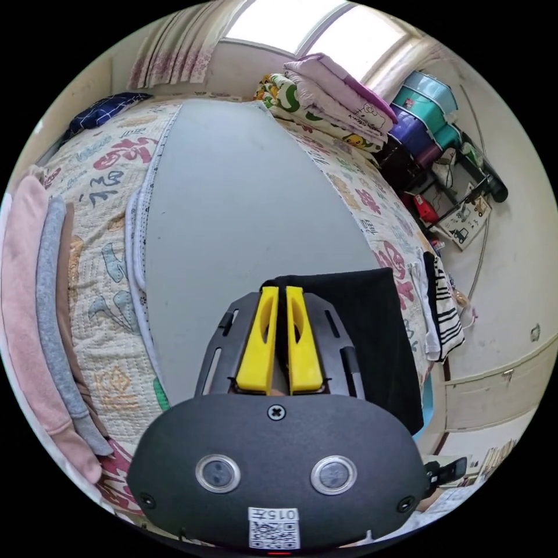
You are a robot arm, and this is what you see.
what depth is point (369, 179) at
A rough figure will do.
~0.73 m
what depth is point (311, 412) at
A rough figure will do.
~0.04 m
what depth is point (212, 184) at
A rough figure will do.
~0.25 m
what depth is point (167, 326) at
A rough figure will do.
~0.15 m
what depth is point (293, 265) at
A rough figure will do.
~0.25 m
